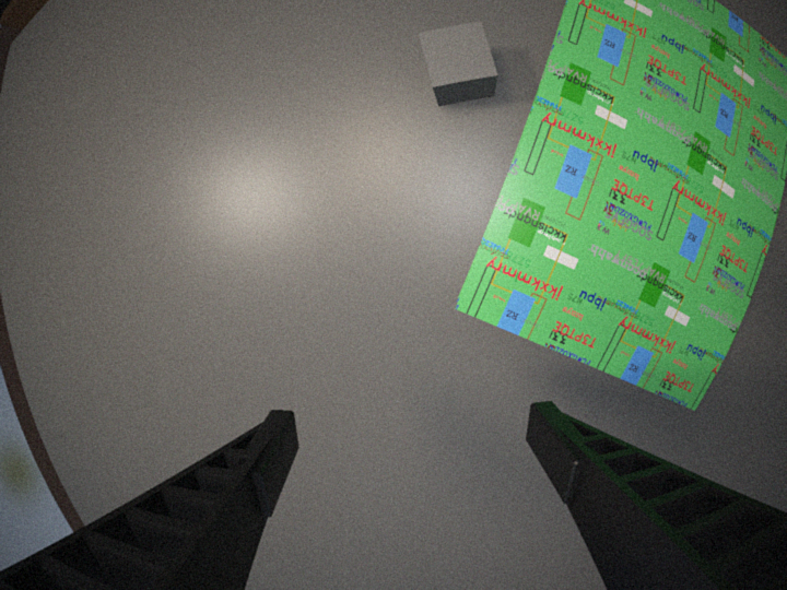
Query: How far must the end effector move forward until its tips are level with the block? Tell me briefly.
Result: 6.1 cm.
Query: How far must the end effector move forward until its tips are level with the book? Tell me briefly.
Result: 5.6 cm.
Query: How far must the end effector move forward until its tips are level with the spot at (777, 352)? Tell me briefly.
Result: 4.5 cm.
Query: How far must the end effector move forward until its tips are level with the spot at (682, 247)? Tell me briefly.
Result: 5.1 cm.
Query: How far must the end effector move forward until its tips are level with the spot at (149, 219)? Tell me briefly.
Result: 13.9 cm.
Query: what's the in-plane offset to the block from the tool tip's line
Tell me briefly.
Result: It needs 2.4 cm to the right and 13.3 cm up.
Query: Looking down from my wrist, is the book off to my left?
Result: no
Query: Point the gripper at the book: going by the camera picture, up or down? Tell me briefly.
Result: I'd say up.
